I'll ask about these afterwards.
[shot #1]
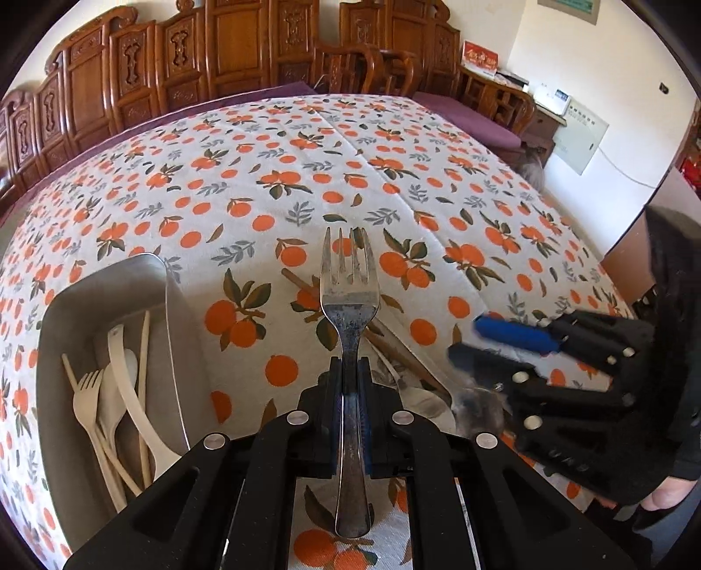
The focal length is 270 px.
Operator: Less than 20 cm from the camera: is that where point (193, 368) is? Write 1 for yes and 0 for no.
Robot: 1
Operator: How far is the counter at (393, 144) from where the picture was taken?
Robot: 35.5 cm
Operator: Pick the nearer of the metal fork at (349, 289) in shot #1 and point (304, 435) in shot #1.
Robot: point (304, 435) in shot #1
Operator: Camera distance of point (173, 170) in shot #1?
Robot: 27.1 cm
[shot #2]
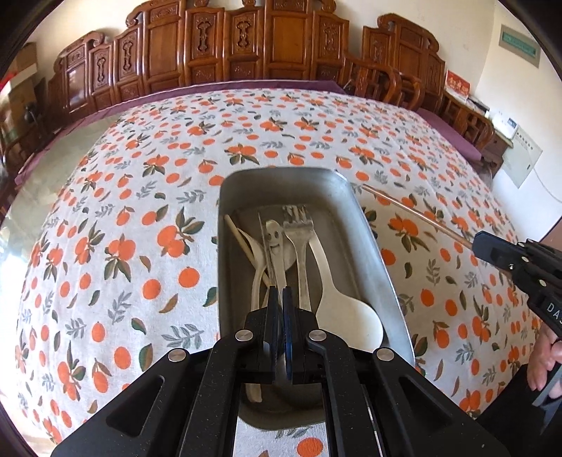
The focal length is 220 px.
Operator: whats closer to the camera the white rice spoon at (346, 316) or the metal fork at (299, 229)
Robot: the white rice spoon
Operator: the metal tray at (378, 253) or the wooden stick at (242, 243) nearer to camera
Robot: the metal tray
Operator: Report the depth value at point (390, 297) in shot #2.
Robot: 14.0 cm
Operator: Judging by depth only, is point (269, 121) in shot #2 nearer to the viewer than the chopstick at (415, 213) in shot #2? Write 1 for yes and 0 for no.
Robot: 0
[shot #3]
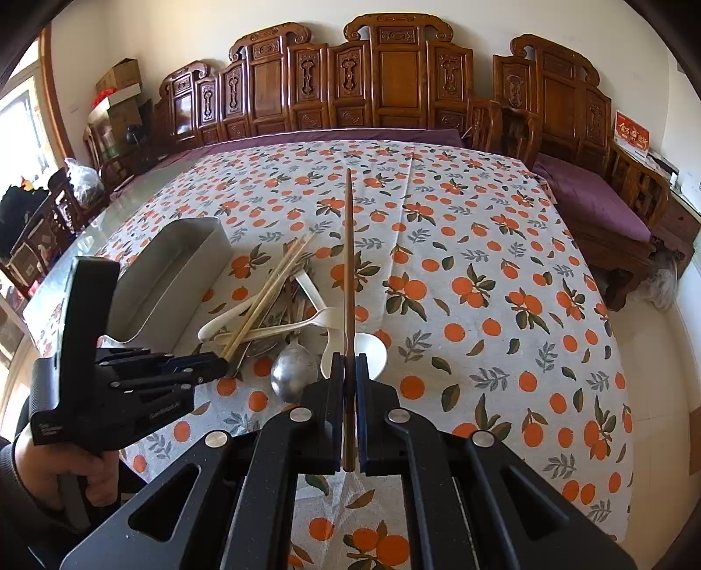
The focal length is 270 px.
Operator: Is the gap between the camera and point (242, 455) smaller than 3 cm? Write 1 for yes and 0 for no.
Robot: 0
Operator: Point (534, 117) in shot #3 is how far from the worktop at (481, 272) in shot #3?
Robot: 65.5 cm
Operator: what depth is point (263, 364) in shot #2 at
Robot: 6.9 cm
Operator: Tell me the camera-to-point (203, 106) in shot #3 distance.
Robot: 122.4 cm
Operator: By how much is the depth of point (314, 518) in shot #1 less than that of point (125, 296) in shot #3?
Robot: 16.1 cm
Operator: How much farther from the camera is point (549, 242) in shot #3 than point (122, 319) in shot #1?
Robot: 16.6 cm
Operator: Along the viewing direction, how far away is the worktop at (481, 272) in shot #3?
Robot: 29.1 cm
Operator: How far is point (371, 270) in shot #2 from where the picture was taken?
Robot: 16.8 cm
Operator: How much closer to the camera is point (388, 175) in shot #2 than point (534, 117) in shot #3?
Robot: 20.4 cm
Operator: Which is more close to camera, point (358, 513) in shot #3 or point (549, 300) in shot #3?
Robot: point (358, 513) in shot #3
